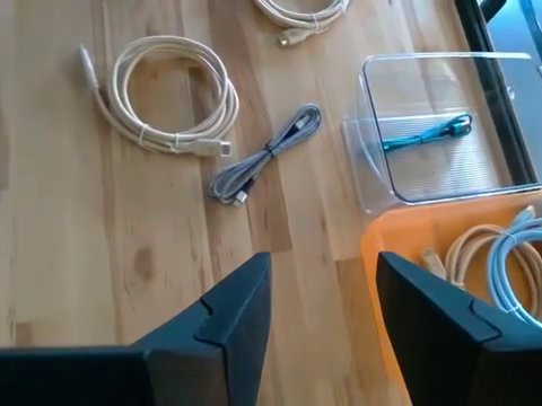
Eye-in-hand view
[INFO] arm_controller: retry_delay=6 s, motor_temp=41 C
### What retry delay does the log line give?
The retry delay is 6 s.

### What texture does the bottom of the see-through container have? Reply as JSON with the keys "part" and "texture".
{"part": "container bottom", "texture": "ridged"}

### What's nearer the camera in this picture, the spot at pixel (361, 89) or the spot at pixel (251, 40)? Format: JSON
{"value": "spot at pixel (361, 89)"}

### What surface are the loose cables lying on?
a wooden tabletop

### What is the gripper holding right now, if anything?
nothing

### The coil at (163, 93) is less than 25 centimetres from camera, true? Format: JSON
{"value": false}

